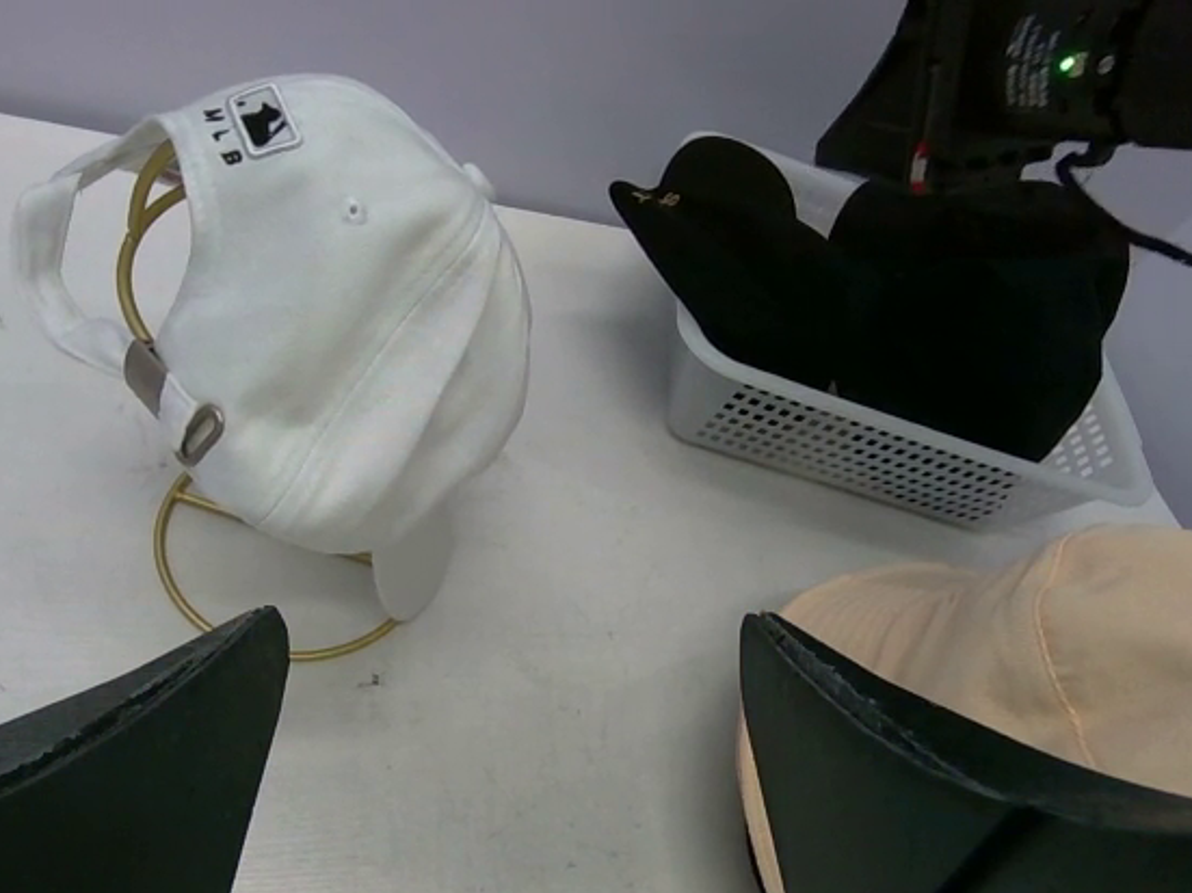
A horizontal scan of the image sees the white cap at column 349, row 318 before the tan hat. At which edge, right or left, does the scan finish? right
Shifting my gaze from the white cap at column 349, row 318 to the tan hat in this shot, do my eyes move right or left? right
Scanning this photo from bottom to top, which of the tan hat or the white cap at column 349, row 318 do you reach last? the white cap
